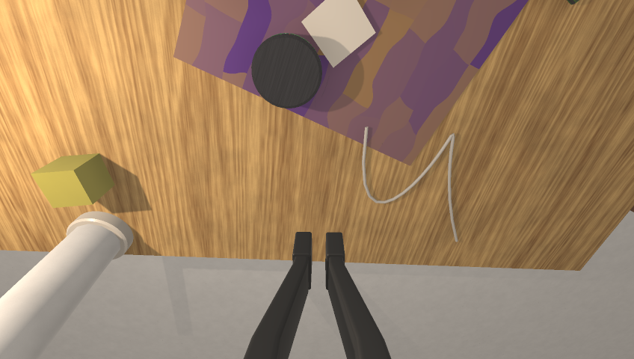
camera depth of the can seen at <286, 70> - 12.8 inches
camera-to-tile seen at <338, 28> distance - 13.1 inches
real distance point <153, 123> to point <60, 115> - 4.6 inches
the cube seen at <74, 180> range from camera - 14.0 inches
